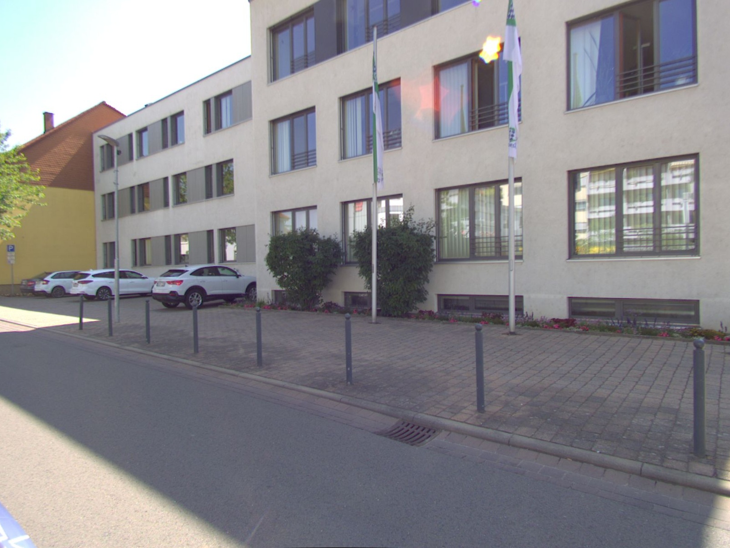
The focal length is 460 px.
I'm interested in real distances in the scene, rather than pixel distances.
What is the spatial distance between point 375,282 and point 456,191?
365 cm

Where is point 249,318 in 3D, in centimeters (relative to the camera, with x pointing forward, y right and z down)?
(1320, -339, 128)

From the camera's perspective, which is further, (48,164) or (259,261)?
(48,164)

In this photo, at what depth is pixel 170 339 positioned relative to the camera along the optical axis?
9.62 metres

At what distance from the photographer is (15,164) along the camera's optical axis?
2540 centimetres

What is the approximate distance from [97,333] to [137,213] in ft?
63.3

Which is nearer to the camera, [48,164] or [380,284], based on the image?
[380,284]

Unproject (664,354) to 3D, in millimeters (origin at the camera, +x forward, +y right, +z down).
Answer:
(7158, 4549, 1191)

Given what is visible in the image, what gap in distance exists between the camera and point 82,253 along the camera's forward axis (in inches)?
1216

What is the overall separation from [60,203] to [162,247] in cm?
1001

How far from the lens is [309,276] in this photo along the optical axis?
13329 millimetres

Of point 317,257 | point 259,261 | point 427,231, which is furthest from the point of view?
point 259,261

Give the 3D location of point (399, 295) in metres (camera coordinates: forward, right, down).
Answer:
(11.58, 0.87, 0.53)

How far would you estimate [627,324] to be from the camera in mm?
9265

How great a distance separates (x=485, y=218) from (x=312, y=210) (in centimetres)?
609

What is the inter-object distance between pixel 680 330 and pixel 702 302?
1051 millimetres

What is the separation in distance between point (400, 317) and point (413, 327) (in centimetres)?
140

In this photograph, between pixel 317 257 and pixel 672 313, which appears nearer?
pixel 672 313

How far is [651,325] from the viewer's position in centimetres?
910

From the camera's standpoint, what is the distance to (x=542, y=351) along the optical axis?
24.7ft

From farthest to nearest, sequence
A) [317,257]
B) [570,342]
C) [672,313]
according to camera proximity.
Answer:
[317,257], [672,313], [570,342]

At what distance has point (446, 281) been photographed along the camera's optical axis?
1227 cm

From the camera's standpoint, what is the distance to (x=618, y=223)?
33.0 feet
